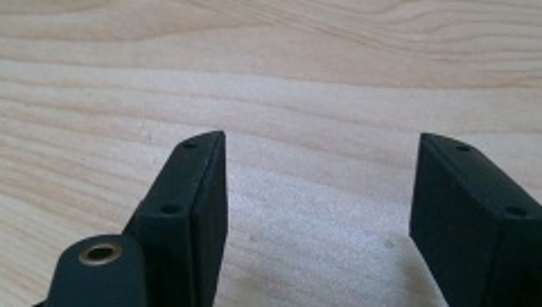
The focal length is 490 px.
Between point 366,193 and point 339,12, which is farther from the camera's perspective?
point 339,12

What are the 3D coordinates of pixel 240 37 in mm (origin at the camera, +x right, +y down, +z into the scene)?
(-10, -39, 163)

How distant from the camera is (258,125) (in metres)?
0.143

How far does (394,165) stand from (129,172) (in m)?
0.073

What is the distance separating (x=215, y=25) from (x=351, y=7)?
0.046 m

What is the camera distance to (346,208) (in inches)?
4.92

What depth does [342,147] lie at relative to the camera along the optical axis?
0.135 metres

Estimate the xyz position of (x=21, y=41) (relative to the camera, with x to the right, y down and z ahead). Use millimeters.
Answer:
(-88, -40, 176)

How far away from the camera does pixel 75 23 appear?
177 millimetres

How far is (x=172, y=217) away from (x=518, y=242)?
1.97 inches

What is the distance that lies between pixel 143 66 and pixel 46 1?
0.191 ft

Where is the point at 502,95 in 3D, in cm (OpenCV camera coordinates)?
(6.6, -1.6, 13.8)

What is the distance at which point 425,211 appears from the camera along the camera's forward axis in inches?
3.84

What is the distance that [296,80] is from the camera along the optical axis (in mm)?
150

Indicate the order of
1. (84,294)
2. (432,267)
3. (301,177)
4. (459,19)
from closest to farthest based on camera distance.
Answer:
(84,294) < (432,267) < (301,177) < (459,19)

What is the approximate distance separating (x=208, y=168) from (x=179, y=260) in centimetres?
2.0

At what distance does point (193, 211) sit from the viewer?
0.244ft

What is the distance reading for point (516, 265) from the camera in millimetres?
71

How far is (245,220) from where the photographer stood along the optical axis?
12.7 cm

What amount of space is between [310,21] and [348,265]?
8.5 cm

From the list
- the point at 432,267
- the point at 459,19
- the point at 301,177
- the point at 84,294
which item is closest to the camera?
the point at 84,294

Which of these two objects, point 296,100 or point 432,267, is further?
point 296,100

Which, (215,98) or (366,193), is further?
(215,98)
